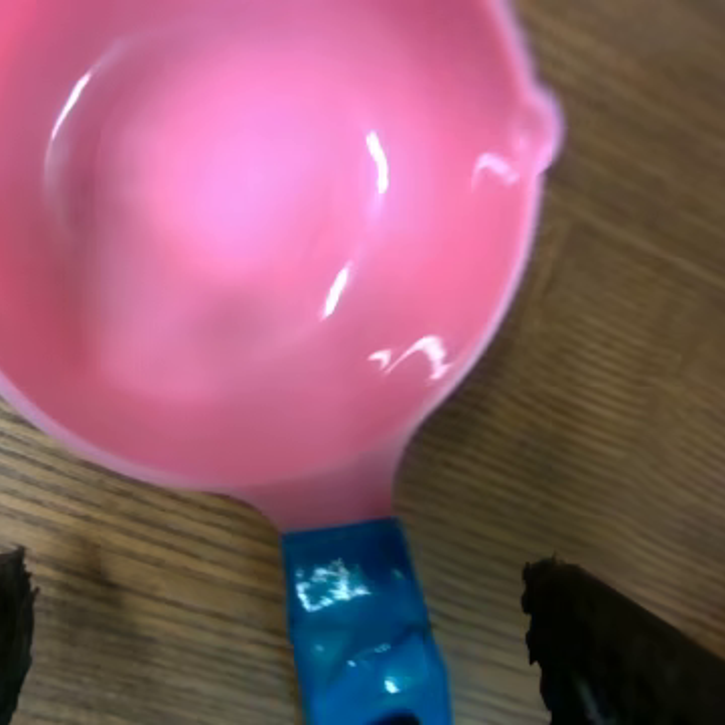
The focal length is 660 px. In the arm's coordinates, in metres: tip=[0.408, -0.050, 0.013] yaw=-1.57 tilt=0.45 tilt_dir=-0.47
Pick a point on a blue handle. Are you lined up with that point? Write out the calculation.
Blue handle: at (367, 657)
Spot straight below the gripper: (262, 544)
Offset right in the image ≈ 0.013 m
Offset up in the image ≈ -0.011 m
Image right, in the arm's axes = (cos(yaw), sin(yaw)) = (cos(-1.57), sin(-1.57)) = (0.001, -1.000)
Image up, in the arm's axes = (-sin(yaw), cos(yaw)) = (1.000, 0.001)
Move = offset right * image right + offset up * image up = 0.013 * (0.001, -1.000) + (-0.011) * (1.000, 0.001) = (-0.011, -0.013) m
Target = tip + move = (0.408, -0.050) + (-0.011, -0.013) = (0.397, -0.063) m
Distance to move = sqrt((-0.011)^2 + (-0.013)^2) = 0.017 m
Lined up (within 0.02 m)? 0.017 < 0.02, so yes
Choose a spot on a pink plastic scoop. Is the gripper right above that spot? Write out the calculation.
Pink plastic scoop: at (224, 178)
Spot straight below the gripper: (262, 544)
Offset right in the image ≈ -0.009 m
Offset up in the image ≈ 0.062 m
Image right, in the arm's axes = (cos(yaw), sin(yaw)) = (cos(-1.57), sin(-1.57)) = (0.001, -1.000)
Image up, in the arm's axes = (-sin(yaw), cos(yaw)) = (1.000, 0.001)
Move = offset right * image right + offset up * image up = -0.009 * (0.001, -1.000) + 0.062 * (1.000, 0.001) = (0.062, 0.009) m
Target = tip + move = (0.408, -0.050) + (0.062, 0.009) = (0.470, -0.041) m
Distance to move = sqrt(0.062^2 + 0.009^2) = 0.063 m
Lined up (within 0.02 m)? 0.063 >= 0.02, so no
